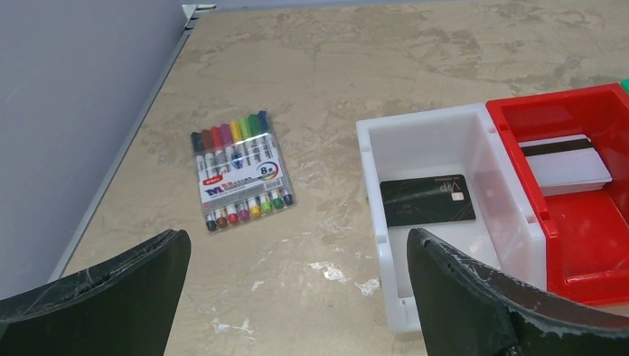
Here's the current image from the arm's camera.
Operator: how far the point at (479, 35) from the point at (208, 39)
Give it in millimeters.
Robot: 410mm
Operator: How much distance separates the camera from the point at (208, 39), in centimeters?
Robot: 62.1cm
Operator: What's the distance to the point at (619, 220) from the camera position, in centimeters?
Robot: 35.0cm
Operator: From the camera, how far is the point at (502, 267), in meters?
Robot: 0.336m
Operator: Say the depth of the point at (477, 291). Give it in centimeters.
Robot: 8.6cm
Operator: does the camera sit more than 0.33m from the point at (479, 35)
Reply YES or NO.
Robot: YES
